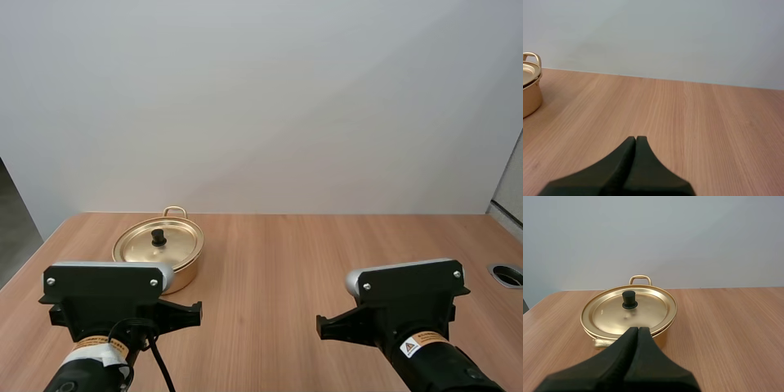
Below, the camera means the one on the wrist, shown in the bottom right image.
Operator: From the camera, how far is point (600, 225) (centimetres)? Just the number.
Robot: 41.6
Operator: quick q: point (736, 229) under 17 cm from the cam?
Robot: Nope
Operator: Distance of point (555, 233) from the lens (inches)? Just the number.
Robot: 16.8
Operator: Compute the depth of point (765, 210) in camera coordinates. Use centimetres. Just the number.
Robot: 39.4
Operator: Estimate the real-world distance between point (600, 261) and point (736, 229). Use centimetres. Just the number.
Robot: 38.8
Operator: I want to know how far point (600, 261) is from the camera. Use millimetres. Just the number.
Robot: 465
